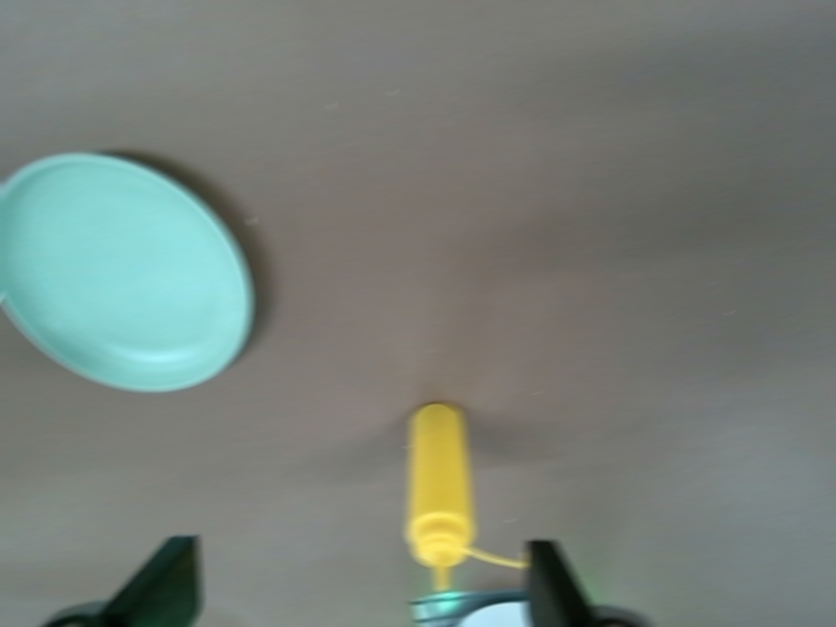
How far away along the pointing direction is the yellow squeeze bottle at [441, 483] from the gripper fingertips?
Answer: 25.8 centimeters forward.
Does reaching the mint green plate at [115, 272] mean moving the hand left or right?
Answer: Left!
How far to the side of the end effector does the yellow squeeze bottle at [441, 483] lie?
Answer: I'd say 4.1 centimeters right.
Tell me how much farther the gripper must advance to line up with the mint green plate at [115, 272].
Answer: Approximately 29.7 centimeters.
